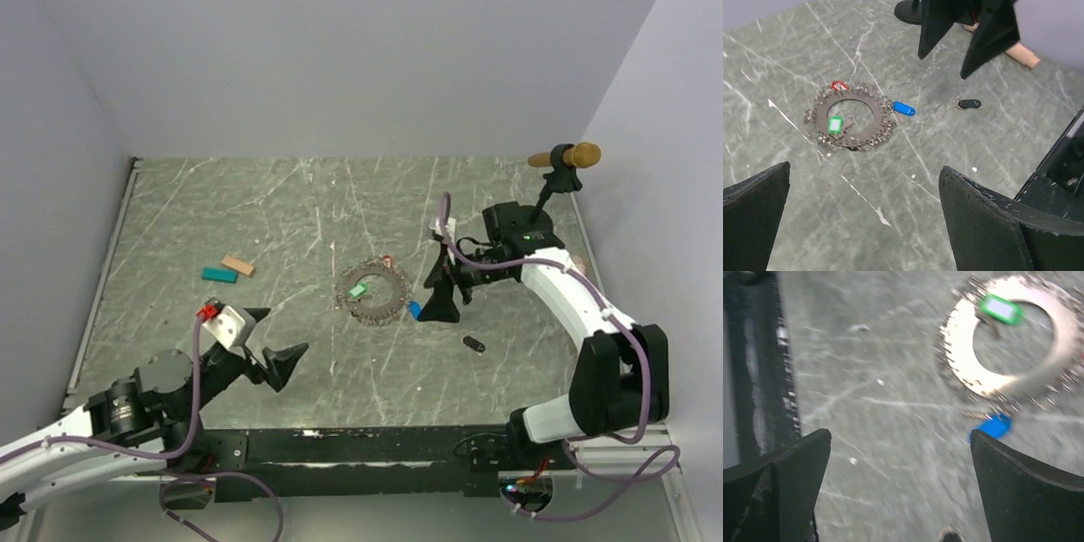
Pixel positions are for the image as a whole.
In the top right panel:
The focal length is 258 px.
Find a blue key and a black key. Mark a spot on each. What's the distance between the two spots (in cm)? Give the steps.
Blue key: pixel (903, 108), depth ≈ 49.4 cm
Black key: pixel (969, 104), depth ≈ 51.3 cm
Difference across the image ≈ 13.5 cm
Depth difference = 51.3 − 49.4 = 1.9 cm
Straight-line distance = √(difference across the image² + depth difference²) = √(13.5² + 1.9²) = 13.6 cm
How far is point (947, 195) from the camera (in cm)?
13.1
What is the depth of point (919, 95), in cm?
52.6
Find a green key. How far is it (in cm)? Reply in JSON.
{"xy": [835, 124], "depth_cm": 45.6}
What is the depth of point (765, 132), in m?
0.445
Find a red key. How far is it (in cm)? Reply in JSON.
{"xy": [839, 85], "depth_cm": 52.1}
